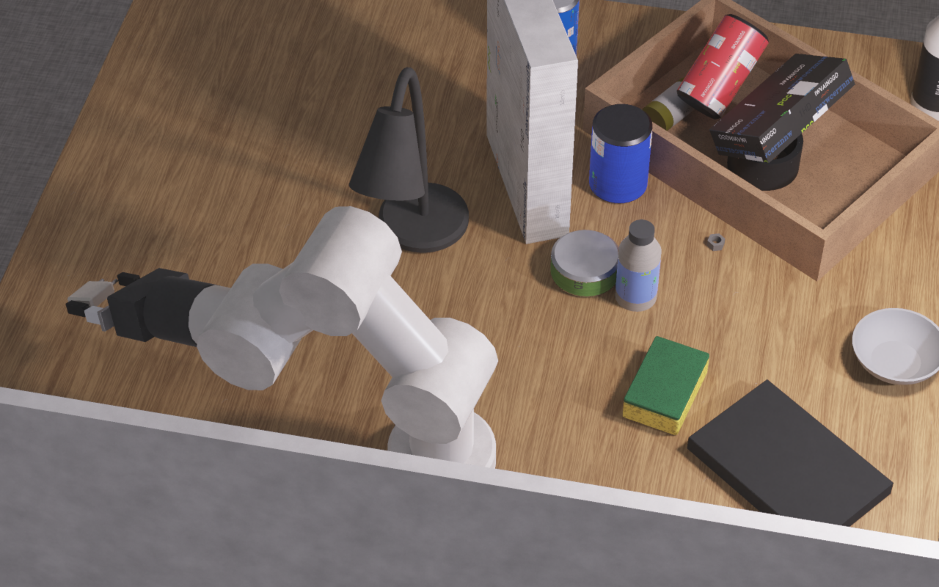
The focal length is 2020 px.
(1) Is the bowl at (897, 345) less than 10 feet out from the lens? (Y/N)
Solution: Y
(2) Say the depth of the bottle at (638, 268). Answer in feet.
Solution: Approximately 7.8 feet.
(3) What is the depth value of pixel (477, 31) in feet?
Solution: 9.0 feet.
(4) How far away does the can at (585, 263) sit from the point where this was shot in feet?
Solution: It's 8.0 feet away.
